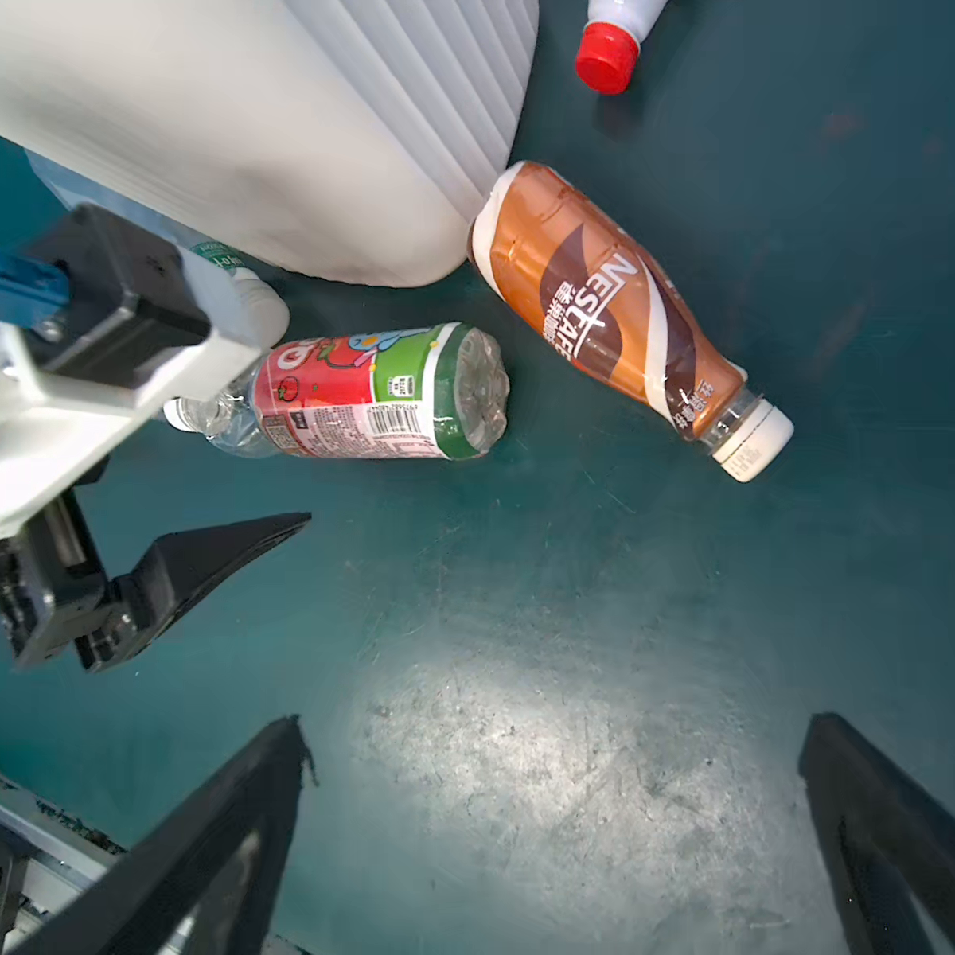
Q: Should the end effector go left or right so it's aligned with the red-capped white bottle?
A. right
B. left
A: A. right
Q: What is the depth gap between the gripper fingertips and the red-capped white bottle, along the approach direction only?
A. 10.4 inches
B. 5.9 inches
C. 3.4 inches
D. 1.9 inches
A: A. 10.4 inches
